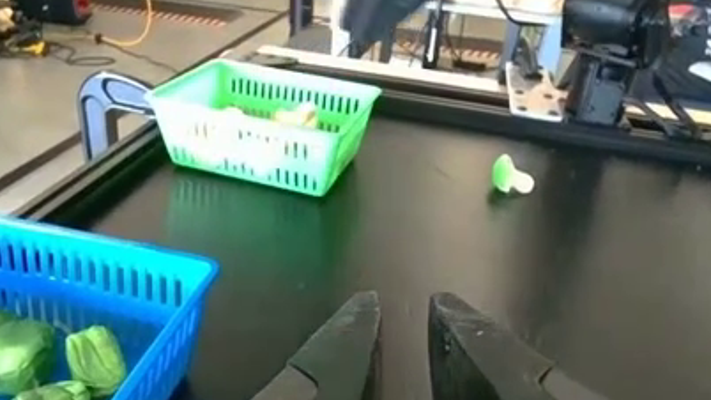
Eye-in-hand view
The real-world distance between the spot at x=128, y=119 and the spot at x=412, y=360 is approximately 34.8 cm.
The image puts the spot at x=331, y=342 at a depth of 8.0 cm.
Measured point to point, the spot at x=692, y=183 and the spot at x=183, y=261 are 45.3 cm apart.
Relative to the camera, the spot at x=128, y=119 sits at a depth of 50.2 cm.
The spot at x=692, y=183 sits 50.3 cm from the camera.
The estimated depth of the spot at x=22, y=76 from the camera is 315.5 cm.
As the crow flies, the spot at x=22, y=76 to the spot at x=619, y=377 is 356.0 cm.
